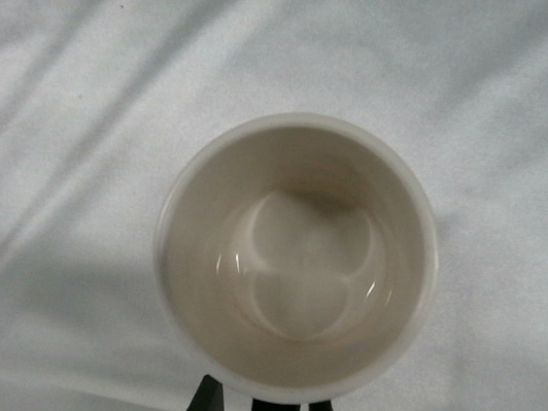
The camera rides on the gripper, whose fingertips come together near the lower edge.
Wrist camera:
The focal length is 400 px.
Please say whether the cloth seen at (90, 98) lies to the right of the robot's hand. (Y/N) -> N
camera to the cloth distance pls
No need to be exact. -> roughly 24cm
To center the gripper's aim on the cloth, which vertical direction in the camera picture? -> up
